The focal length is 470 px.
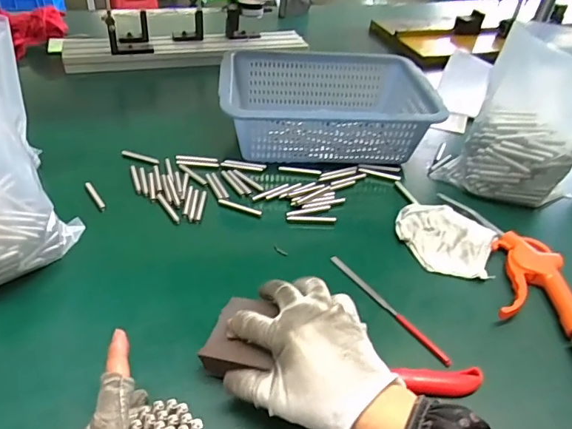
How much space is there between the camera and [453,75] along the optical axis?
1.039 metres

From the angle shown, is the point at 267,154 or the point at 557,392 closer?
the point at 557,392

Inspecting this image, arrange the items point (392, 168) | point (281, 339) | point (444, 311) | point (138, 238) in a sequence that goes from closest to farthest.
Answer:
point (281, 339), point (444, 311), point (138, 238), point (392, 168)

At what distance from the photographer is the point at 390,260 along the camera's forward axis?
529mm

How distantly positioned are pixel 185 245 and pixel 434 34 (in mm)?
904

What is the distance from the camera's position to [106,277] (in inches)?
18.89

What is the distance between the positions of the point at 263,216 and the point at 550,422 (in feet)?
1.139

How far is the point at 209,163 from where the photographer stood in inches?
25.50

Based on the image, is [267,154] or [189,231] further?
[267,154]

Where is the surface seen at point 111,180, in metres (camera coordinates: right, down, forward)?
(-0.228, -0.044, 0.601)

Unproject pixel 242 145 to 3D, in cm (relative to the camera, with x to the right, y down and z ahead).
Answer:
(-6.1, -9.6, 64.3)

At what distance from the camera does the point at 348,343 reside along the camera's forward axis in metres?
0.339

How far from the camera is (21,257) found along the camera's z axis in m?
0.429

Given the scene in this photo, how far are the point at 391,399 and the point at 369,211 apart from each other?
1.040 feet

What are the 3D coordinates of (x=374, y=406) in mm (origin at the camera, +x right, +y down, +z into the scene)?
(57, 123, 302)

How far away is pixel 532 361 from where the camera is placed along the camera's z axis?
0.435 meters

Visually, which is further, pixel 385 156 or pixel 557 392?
pixel 385 156

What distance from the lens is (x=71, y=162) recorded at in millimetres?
640

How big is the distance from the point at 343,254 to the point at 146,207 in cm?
24.3

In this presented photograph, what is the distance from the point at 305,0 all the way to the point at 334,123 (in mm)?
721

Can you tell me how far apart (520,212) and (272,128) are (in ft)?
1.225

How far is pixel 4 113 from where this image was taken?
399mm

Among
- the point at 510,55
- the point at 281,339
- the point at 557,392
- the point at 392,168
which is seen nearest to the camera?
the point at 281,339
